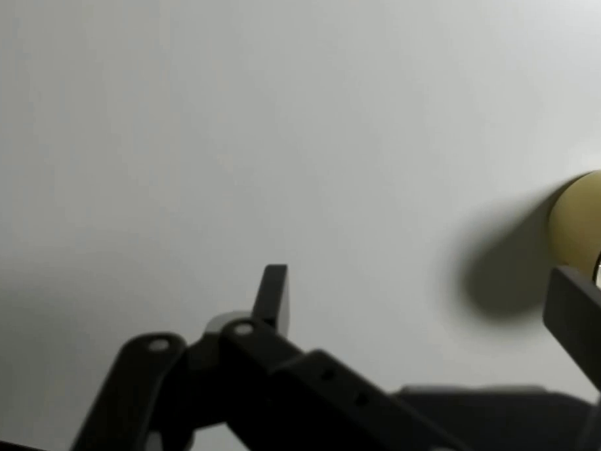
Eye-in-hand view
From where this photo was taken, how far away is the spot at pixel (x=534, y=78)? The spot at pixel (x=534, y=78) sits about 0.328 m away.
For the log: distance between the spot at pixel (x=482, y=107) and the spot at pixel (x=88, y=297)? 0.351 m
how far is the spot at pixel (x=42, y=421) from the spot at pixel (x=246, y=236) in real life Best guess: 0.287 m.
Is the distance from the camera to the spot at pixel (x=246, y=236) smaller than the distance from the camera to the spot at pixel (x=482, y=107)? no
